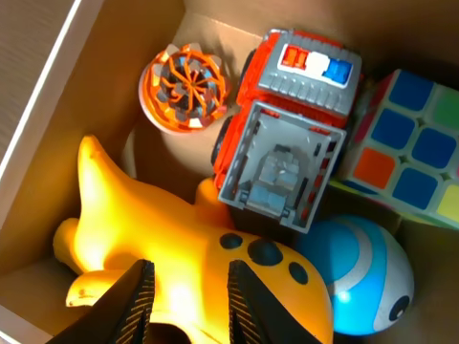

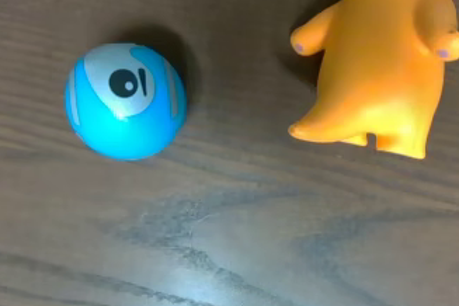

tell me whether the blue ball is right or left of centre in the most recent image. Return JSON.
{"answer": "left"}
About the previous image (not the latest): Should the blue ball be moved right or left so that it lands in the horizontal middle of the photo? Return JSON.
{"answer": "left"}
